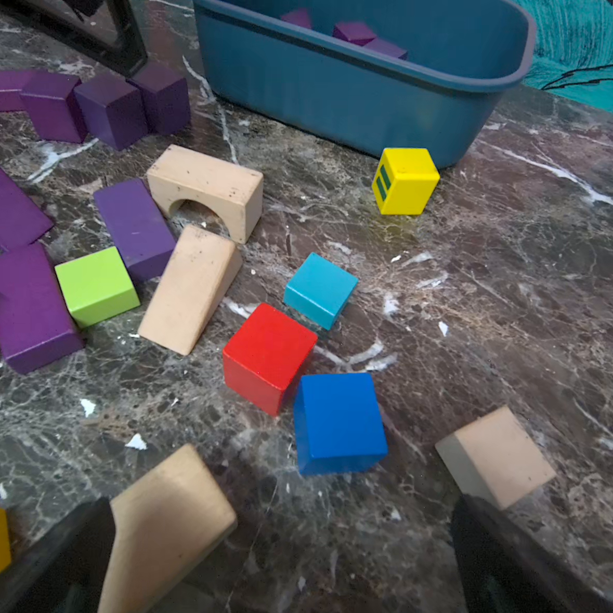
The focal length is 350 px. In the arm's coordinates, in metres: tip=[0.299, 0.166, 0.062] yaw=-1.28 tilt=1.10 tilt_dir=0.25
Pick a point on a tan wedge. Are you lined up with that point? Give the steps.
Tan wedge: pixel (160, 519)
Where the gripper would land, going straight down: (265, 542)
Offset right in the image ~ -0.036 m
Offset up in the image ~ 0.002 m
Image right, in the arm's axes = (cos(yaw), sin(yaw)) = (cos(-1.28), sin(-1.28)) = (0.287, -0.958)
Image up, in the arm's axes = (-sin(yaw), cos(yaw)) = (0.958, 0.287)
Move = offset right * image right + offset up * image up = -0.036 * (0.287, -0.958) + 0.002 * (0.958, 0.287) = (-0.008, 0.035) m
Goal = tip + move = (0.299, 0.166) + (-0.008, 0.035) = (0.291, 0.201) m
Distance to move = sqrt((-0.008)**2 + 0.035**2) = 0.036 m
Lined up (within 0.02 m)? 0.036 >= 0.02, so no
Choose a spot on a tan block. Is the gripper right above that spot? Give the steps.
Tan block: pixel (495, 459)
Where the gripper would land, going straight down: (265, 542)
Offset right in the image ~ 0.088 m
Offset up in the image ~ 0.027 m
Image right, in the arm's axes = (cos(yaw), sin(yaw)) = (cos(-1.28), sin(-1.28)) = (0.287, -0.958)
Image up, in the arm's axes = (-sin(yaw), cos(yaw)) = (0.958, 0.287)
Move = offset right * image right + offset up * image up = 0.088 * (0.287, -0.958) + 0.027 * (0.958, 0.287) = (0.051, -0.077) m
Goal = tip + move = (0.299, 0.166) + (0.051, -0.077) = (0.350, 0.089) m
Distance to move = sqrt(0.051**2 + (-0.077)**2) = 0.092 m
Lined up (within 0.02 m)? 0.092 >= 0.02, so no
